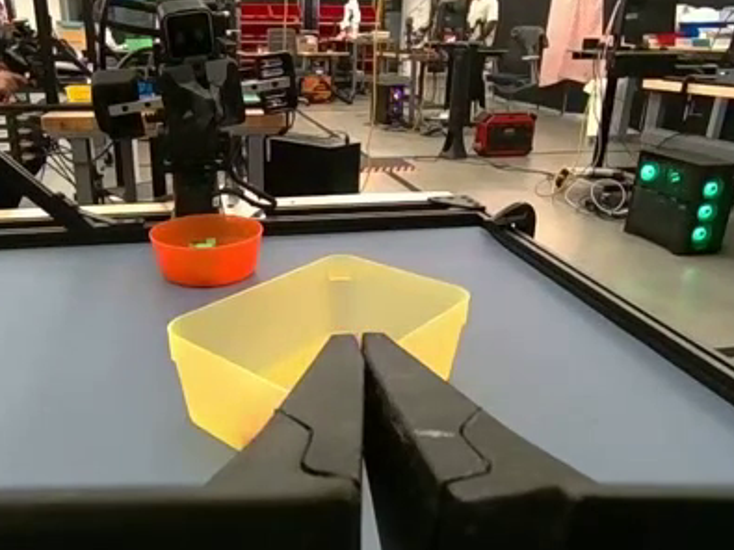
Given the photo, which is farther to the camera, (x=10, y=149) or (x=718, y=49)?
(x=718, y=49)

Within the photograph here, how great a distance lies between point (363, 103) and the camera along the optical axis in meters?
5.707

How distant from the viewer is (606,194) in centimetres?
402.8

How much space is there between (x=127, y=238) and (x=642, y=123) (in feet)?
13.303

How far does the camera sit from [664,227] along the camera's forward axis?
350.1 cm

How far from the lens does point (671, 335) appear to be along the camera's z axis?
50.5cm

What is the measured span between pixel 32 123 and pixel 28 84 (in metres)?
0.203

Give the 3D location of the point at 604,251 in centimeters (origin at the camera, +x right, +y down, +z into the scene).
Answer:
(125.9, -12.5, 339.6)

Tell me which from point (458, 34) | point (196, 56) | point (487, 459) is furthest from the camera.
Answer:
point (458, 34)

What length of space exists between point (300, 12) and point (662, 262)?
3.648m

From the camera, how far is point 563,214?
4018mm

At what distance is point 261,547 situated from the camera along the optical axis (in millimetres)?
35

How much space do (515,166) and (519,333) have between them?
4984 mm

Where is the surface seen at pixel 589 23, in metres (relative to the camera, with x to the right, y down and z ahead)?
(1.645, -1.880, 4.696)

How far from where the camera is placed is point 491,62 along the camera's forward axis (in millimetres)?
5702

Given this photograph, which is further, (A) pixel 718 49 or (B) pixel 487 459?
(A) pixel 718 49

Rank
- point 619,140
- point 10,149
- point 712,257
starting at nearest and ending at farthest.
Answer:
point 10,149
point 712,257
point 619,140

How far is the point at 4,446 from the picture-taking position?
34.4cm

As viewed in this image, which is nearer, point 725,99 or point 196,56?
point 196,56

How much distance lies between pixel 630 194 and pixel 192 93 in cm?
367.7

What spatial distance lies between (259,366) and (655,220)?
354.8cm

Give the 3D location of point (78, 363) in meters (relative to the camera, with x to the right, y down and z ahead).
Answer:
(-0.221, 0.068, 0.441)

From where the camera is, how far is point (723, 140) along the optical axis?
3757 mm
